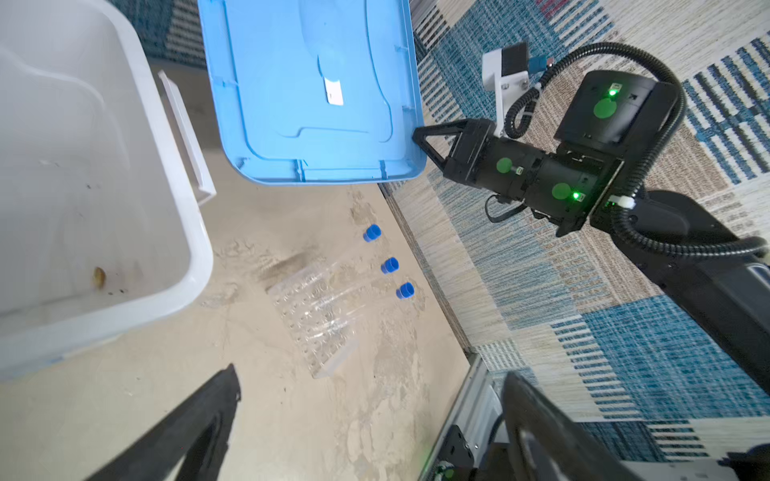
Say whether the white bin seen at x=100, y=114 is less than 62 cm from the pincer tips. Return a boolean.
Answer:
true
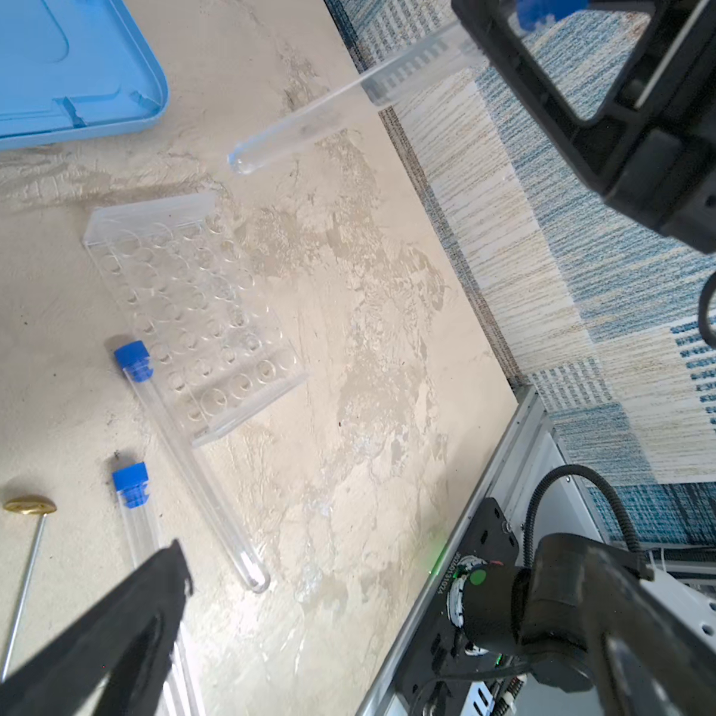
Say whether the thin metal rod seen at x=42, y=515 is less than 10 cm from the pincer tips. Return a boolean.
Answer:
false
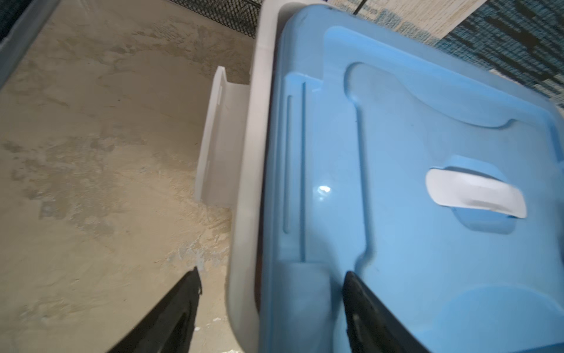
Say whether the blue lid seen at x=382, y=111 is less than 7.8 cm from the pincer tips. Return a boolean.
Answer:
false
